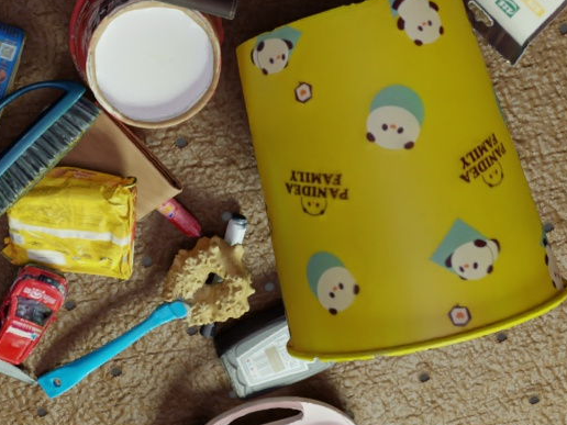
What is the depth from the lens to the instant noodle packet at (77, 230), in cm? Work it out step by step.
Opposite edges: (8, 223), (136, 223)
Physical size across the view ≈ 11.6 cm
Apparent size = 136 − 8 = 128 px
Focal length ≈ 1010 px
Depth = focal length × physical size ÷ apparent size = 1010 × 11.6 ÷ 128 = 91.5 cm
